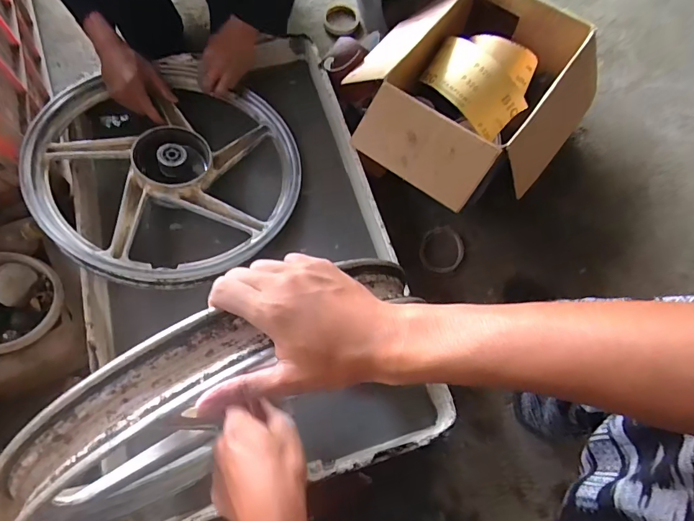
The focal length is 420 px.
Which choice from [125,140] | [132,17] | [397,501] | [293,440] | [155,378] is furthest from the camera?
[132,17]

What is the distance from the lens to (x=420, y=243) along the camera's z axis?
2.616 ft

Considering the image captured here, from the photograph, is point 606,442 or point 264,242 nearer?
point 606,442

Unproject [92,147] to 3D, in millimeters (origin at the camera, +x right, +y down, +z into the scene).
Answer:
(-444, -196, 729)

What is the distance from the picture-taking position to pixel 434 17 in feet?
2.568

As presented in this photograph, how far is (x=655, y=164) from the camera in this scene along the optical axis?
2.986 feet

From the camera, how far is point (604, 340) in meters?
0.216

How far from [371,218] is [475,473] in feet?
1.437

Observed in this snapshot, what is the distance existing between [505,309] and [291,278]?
139mm

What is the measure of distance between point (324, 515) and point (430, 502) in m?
0.165

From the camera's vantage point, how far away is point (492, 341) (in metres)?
0.243

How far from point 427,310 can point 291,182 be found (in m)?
0.558

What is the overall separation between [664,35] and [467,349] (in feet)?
3.976

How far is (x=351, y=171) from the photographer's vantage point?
0.750 meters

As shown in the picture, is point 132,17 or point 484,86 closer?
point 484,86

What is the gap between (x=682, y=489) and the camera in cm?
27.8

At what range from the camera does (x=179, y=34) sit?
0.874 m

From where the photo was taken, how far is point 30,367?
0.628 metres

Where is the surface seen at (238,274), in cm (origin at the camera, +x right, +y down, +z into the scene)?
(-7.7, 1.0, 29.8)

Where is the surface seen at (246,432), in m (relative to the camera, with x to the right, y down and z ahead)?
(-0.085, 0.145, 0.353)

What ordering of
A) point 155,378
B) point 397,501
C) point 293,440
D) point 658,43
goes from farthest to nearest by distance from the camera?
1. point 658,43
2. point 397,501
3. point 293,440
4. point 155,378

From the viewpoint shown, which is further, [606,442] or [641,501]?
[606,442]

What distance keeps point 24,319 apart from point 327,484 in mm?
518
